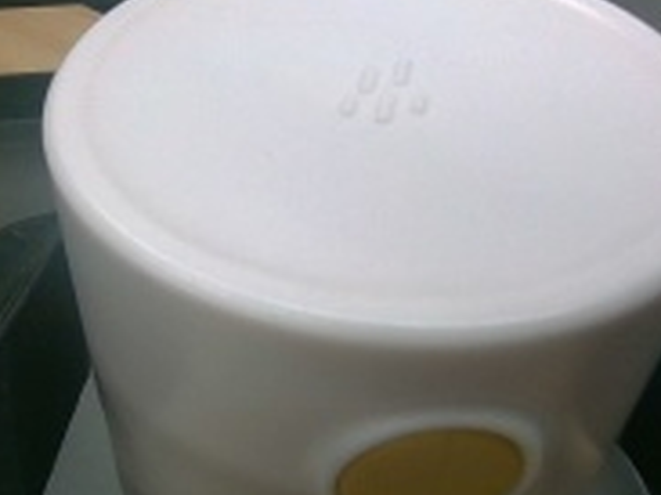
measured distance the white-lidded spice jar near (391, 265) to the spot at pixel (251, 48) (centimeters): 2.5
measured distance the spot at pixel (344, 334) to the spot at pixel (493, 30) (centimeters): 3.4
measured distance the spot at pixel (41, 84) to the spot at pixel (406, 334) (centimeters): 26.8
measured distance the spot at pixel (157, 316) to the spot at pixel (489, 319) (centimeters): 2.0
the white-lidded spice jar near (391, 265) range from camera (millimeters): 47
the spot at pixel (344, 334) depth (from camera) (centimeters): 4.4
